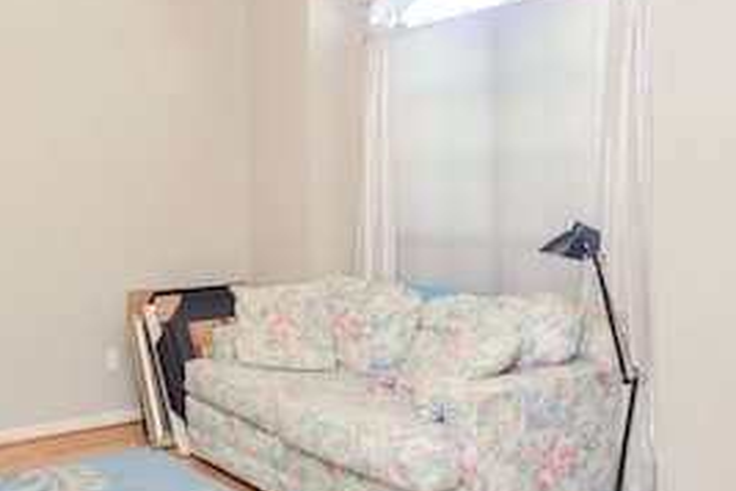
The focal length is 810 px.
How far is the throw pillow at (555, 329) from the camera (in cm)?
298.2
